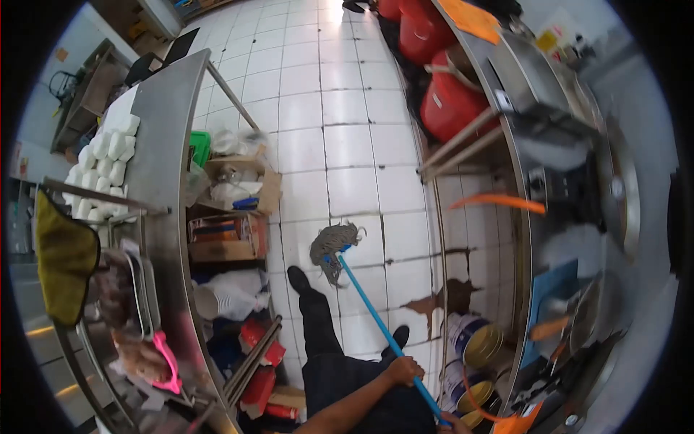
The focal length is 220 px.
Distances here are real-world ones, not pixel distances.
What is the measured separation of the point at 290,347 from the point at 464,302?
1224mm

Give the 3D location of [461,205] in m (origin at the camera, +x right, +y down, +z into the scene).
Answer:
(0.790, -0.113, 1.367)

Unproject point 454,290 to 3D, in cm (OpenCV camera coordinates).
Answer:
(74.3, 46.8, 133.6)

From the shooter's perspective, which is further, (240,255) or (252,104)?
(252,104)

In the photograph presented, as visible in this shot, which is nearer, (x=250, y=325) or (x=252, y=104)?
(x=250, y=325)

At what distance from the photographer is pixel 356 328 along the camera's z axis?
1.291 meters

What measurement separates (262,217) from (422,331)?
1.220 metres

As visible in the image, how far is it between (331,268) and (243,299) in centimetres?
60.5

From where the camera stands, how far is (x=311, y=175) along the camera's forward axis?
1.337 m

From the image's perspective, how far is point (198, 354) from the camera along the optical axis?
0.423m

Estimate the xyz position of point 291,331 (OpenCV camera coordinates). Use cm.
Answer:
(-34.6, 69.1, 125.5)

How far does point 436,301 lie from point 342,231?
2.566ft

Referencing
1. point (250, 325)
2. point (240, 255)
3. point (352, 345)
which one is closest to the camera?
point (240, 255)

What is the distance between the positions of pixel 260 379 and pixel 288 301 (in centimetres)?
52.6

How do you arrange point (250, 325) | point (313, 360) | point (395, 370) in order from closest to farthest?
point (395, 370), point (313, 360), point (250, 325)

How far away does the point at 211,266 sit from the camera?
3.052ft

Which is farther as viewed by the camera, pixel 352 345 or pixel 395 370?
pixel 352 345

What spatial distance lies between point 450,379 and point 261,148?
1889 millimetres

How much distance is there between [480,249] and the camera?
53.28 inches

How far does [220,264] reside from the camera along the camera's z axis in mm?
933

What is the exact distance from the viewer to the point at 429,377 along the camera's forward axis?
50.07 inches

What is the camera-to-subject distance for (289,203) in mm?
1317

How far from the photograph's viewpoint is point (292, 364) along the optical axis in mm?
1198
